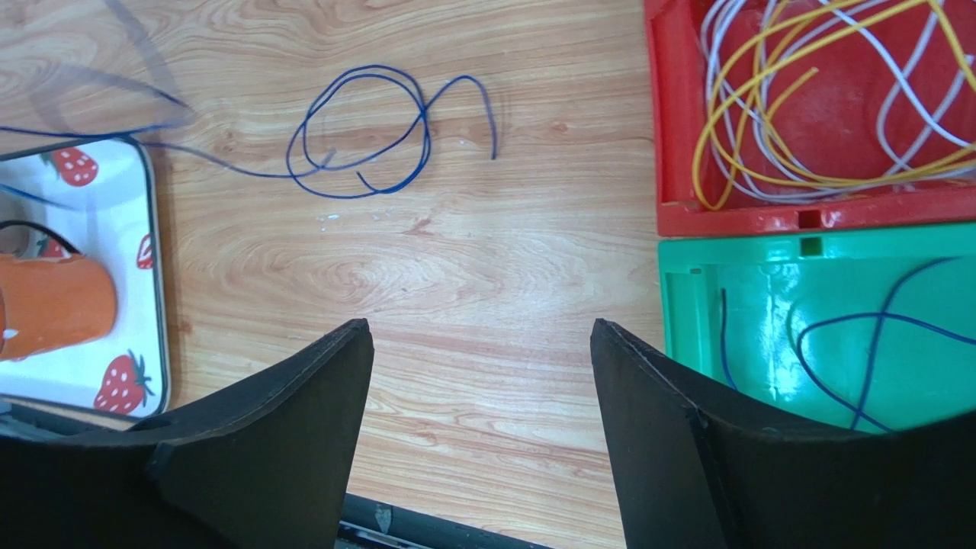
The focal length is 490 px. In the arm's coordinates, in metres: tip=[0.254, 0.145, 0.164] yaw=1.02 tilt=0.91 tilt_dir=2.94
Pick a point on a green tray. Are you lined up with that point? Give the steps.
Green tray: pixel (811, 277)
Going straight down, the gripper lands at: (587, 289)
Error right in the picture ≈ 0.111 m
Error up in the picture ≈ 0.010 m
Picture right, in the arm's axes = (cos(yaw), sin(yaw)) = (cos(1.02), sin(1.02)) = (0.523, 0.852)
Picture up, in the arm's axes = (-sin(yaw), cos(yaw)) = (-0.852, 0.523)
Move = error right * picture right + error up * picture up = 0.111 * (0.523, 0.852) + 0.010 * (-0.852, 0.523) = (0.050, 0.100) m
New position = tip + move = (0.254, 0.145) + (0.050, 0.100) = (0.304, 0.245) m
Length of the move = sqrt(0.050^2 + 0.100^2) = 0.112 m
Lined up (within 0.02 m)? 0.112 >= 0.02, so no
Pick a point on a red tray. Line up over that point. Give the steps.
Red tray: pixel (940, 203)
Going straight down, the gripper lands at: (587, 289)
Error right in the picture ≈ 0.133 m
Error up in the picture ≈ 0.038 m
Picture right, in the arm's axes = (cos(yaw), sin(yaw)) = (cos(1.02), sin(1.02)) = (0.523, 0.852)
Picture up, in the arm's axes = (-sin(yaw), cos(yaw)) = (-0.852, 0.523)
Move = error right * picture right + error up * picture up = 0.133 * (0.523, 0.852) + 0.038 * (-0.852, 0.523) = (0.037, 0.133) m
New position = tip + move = (0.254, 0.145) + (0.037, 0.133) = (0.291, 0.278) m
Length of the move = sqrt(0.037^2 + 0.133^2) = 0.138 m
Lined up to begin with (within 0.02 m)? 0.138 >= 0.02, so no
